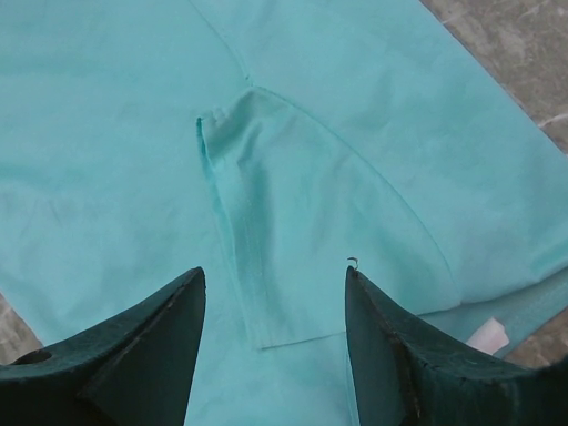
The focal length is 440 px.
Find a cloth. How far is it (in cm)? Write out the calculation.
Location: (261, 123)
Edge pixels: (32, 327), (419, 5)
Apparent size = √((419 − 32)² + (327 − 5)²) = 503 px
Real size ≈ 35.0 cm
Depth = focal length × real size / apparent size = 440 × 35.0 / 503 = 30.6 cm
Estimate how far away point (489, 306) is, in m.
0.262
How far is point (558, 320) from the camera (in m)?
0.255
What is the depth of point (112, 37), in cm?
30.2
